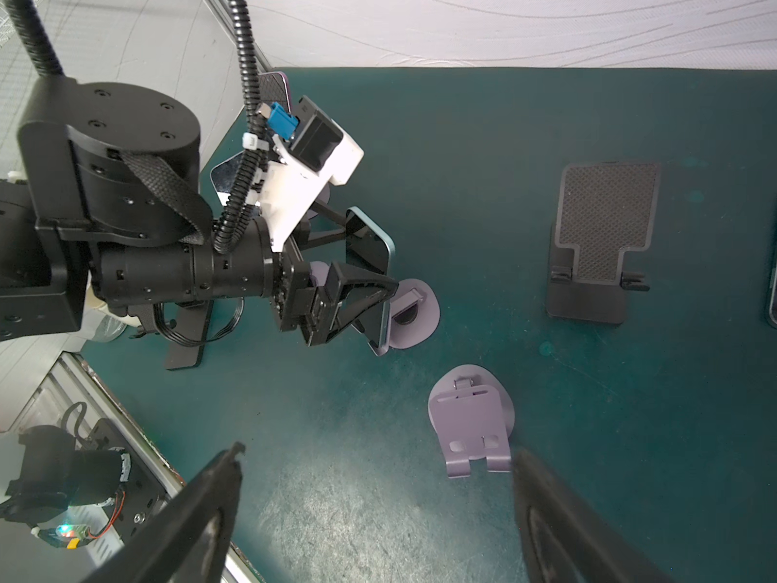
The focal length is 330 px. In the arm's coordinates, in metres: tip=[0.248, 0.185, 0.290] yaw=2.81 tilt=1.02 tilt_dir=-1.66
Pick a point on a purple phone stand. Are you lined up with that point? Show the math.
Purple phone stand: at (470, 402)
Where the gripper would land if it went straight down: (471, 470)
Gap right in the image: about 0.013 m
Gap up in the image: about 0.047 m
Image right, in the arm's axes = (cos(yaw), sin(yaw)) = (cos(2.81), sin(2.81)) = (-0.946, 0.326)
Image up, in the arm's axes = (-sin(yaw), cos(yaw)) = (-0.326, -0.946)
Move = gap right * image right + gap up * image up = 0.013 * (-0.946, 0.326) + 0.047 * (-0.326, -0.946) = (-0.028, -0.040) m
Target = tip + move = (0.248, 0.185) + (-0.028, -0.040) = (0.220, 0.145) m
Distance to move = sqrt((-0.028)^2 + (-0.040)^2) = 0.049 m
Lined up (within 0.02 m)? 0.049 >= 0.02, so no
